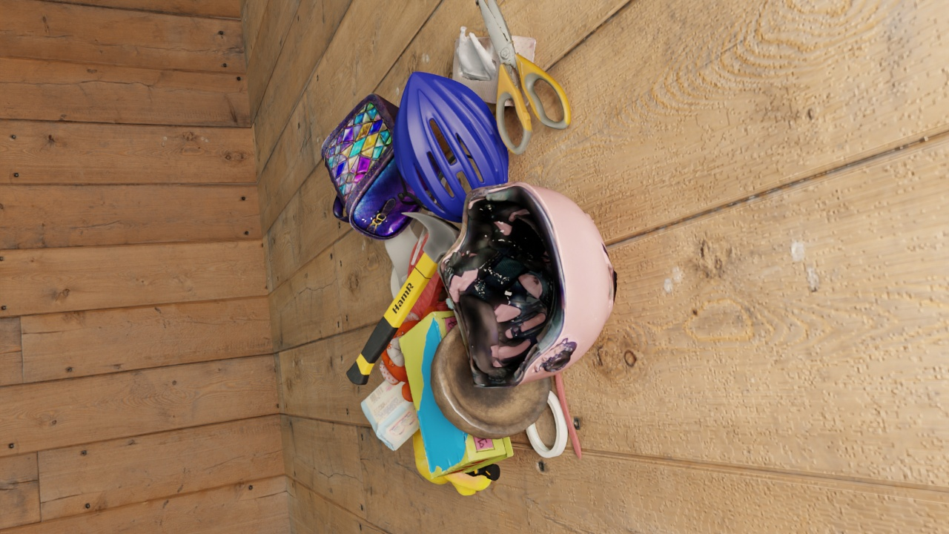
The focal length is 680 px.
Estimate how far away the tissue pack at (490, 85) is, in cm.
97.2
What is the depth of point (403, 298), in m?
1.07
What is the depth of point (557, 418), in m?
0.93
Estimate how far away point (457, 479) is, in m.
1.12
